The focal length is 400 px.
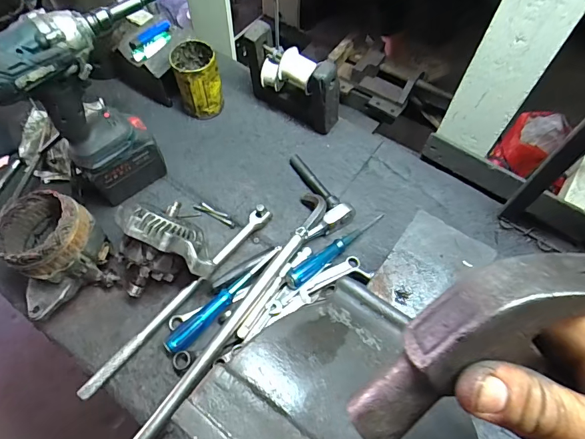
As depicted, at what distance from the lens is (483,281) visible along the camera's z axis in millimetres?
162

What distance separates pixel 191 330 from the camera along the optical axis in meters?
0.534

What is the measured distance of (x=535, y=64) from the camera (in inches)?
24.66

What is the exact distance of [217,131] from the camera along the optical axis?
0.735 metres

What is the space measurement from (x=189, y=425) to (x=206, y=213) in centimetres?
42.4

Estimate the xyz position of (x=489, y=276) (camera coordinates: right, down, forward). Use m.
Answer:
(0.080, 0.023, 0.162)

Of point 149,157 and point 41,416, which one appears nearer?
point 149,157

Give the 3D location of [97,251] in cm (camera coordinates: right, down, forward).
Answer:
(-27.4, 4.4, 56.2)

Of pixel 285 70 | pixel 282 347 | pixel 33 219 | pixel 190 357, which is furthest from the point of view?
pixel 285 70

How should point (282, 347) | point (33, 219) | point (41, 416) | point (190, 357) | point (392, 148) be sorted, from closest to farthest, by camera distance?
point (282, 347) < point (190, 357) < point (33, 219) < point (392, 148) < point (41, 416)

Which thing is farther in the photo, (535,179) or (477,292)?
(535,179)

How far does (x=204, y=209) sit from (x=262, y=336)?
381 mm

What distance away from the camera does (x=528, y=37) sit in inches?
23.54

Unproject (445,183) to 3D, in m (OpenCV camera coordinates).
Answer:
(0.263, -0.063, 0.689)

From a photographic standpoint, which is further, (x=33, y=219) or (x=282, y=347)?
(x=33, y=219)

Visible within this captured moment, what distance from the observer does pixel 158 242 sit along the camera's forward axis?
19.92 inches

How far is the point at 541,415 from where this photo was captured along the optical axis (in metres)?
0.146

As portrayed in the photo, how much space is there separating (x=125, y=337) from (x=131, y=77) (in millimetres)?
484

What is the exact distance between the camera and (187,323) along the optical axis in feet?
1.779

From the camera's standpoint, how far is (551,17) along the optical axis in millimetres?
563

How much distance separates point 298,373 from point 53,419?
49.20 inches

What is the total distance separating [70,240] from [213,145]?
0.294 m

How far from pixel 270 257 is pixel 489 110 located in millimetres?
494
